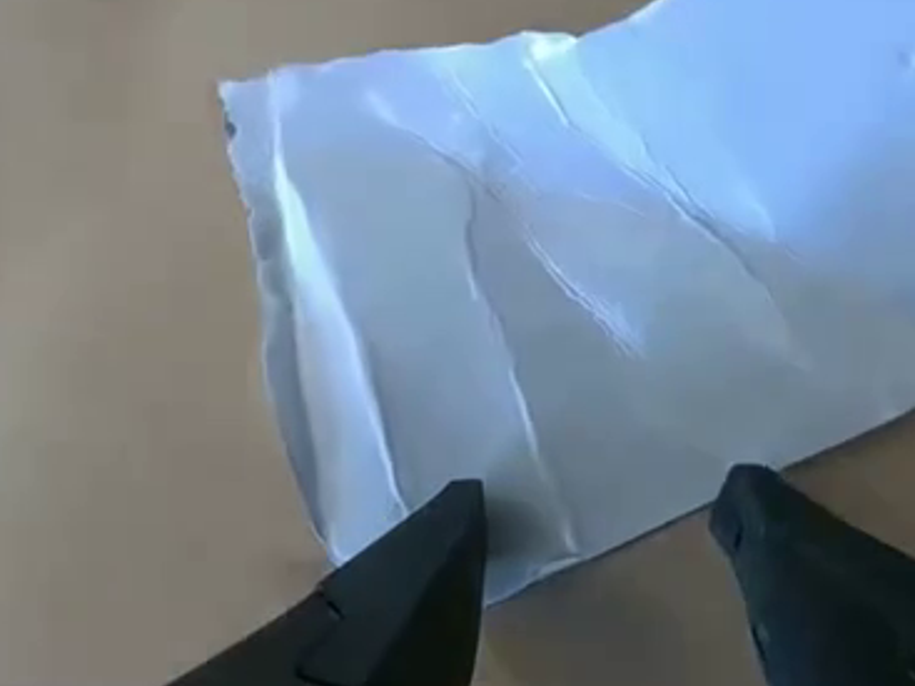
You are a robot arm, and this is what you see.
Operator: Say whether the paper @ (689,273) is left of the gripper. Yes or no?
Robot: No.
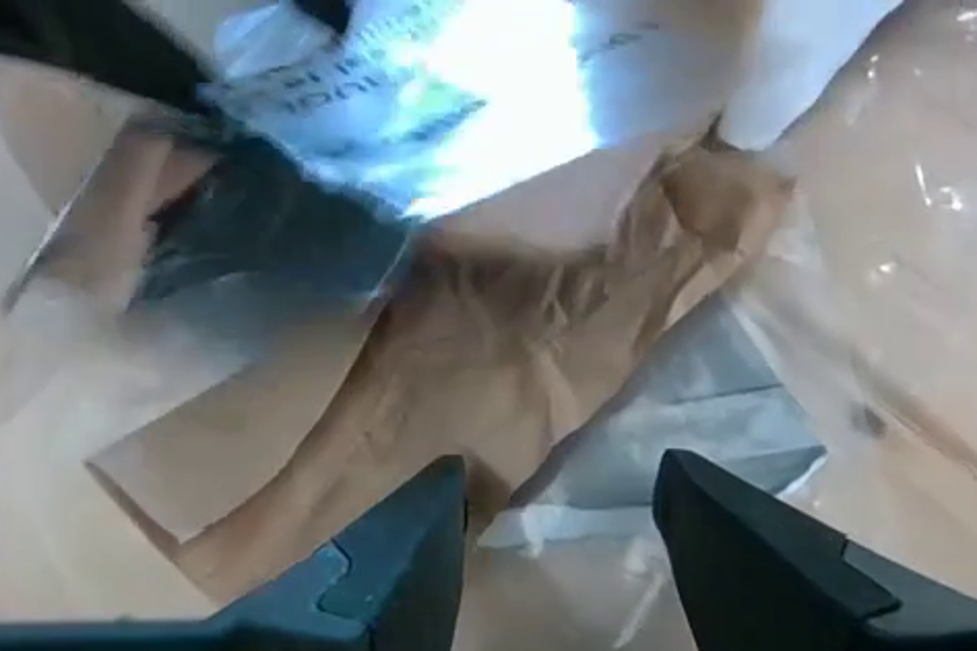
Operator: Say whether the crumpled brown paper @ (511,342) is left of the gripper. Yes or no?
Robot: Yes.
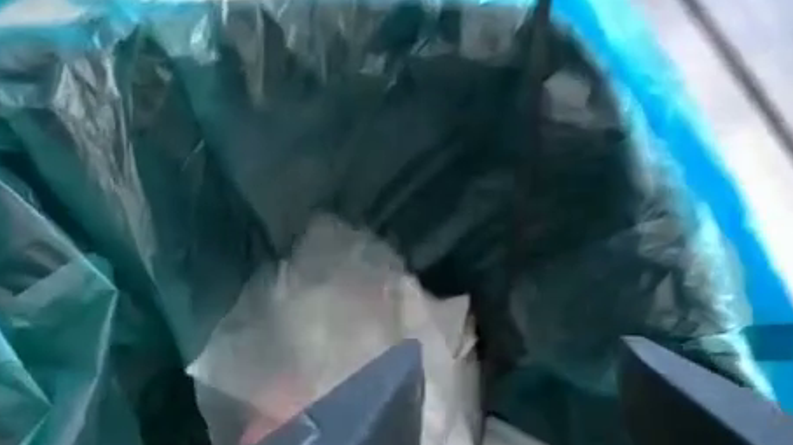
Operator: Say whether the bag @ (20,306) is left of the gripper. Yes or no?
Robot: Yes.
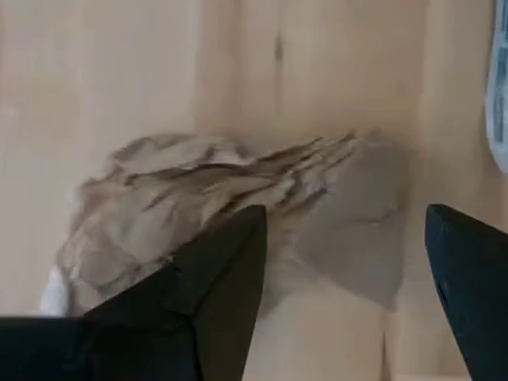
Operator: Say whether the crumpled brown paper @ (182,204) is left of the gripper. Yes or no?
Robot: Yes.
